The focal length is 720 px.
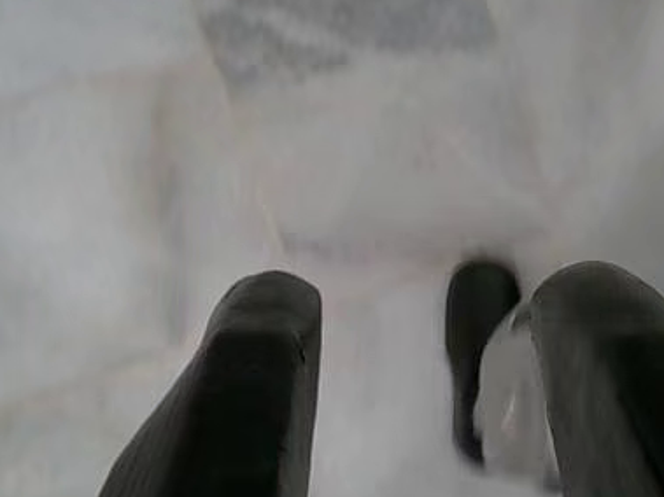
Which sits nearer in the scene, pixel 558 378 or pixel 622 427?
pixel 622 427

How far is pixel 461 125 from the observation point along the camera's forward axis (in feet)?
2.073

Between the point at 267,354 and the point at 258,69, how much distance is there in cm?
60.9

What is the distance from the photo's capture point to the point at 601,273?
0.096 metres

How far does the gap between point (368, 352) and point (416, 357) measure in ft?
0.145

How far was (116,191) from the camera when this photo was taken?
26.42 inches

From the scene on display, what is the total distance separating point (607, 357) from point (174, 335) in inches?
24.71

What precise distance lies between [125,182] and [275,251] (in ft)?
0.500

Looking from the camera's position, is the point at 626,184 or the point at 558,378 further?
the point at 626,184

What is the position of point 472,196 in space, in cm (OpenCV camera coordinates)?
(12.8, -4.7, 63.7)

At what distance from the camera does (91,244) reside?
0.676 meters

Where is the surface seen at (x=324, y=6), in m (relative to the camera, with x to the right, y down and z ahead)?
(-0.005, -0.218, 0.638)

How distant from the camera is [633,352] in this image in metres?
0.071

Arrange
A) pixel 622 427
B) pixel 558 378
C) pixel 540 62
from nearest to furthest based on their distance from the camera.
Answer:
pixel 622 427, pixel 558 378, pixel 540 62

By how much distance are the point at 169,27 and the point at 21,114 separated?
162 millimetres

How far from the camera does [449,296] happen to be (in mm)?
672

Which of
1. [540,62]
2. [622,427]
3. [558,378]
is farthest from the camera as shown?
[540,62]

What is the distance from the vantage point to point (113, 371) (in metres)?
0.680

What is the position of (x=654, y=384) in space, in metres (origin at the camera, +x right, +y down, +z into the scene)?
(0.031, 0.013, 0.066)

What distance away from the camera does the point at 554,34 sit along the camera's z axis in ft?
2.011

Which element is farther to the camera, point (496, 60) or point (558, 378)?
point (496, 60)

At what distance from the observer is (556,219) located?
0.630 m

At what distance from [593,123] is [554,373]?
58.3 cm
